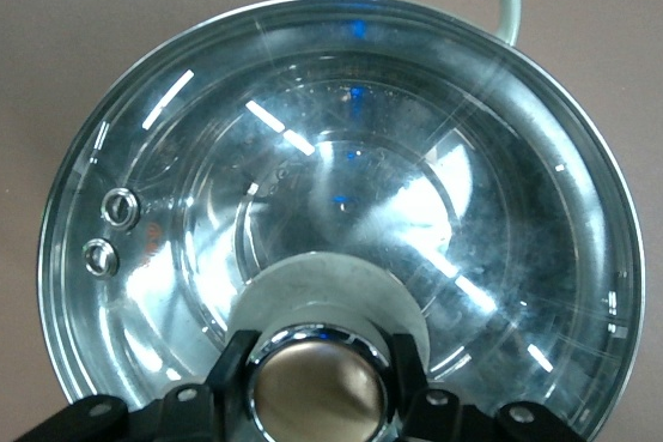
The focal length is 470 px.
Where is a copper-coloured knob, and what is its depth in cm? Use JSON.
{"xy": [320, 391], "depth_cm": 12.9}
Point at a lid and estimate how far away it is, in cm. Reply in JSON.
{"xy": [350, 180], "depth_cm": 20.0}
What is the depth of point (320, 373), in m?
0.128
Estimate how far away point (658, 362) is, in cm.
33.2
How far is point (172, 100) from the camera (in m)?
0.175
